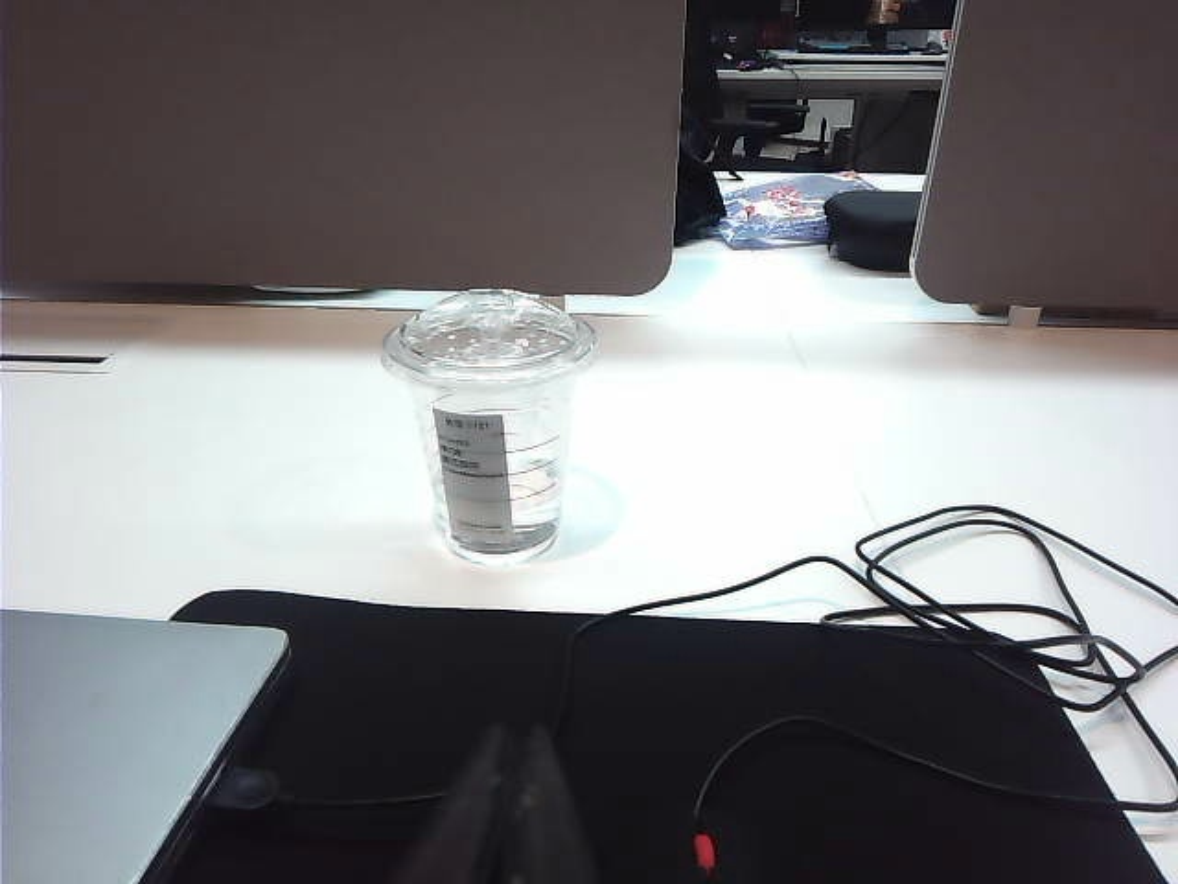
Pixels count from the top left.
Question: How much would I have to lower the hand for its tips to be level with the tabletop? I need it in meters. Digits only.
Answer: 0.166

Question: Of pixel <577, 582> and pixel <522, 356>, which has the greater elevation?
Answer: pixel <522, 356>

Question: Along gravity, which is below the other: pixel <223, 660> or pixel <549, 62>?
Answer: pixel <223, 660>

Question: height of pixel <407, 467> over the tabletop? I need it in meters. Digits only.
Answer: 0.000

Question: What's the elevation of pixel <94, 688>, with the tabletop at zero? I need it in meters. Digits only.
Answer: 0.027

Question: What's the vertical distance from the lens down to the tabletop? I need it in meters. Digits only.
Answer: 0.243

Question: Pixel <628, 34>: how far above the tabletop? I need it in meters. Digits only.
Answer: 0.222

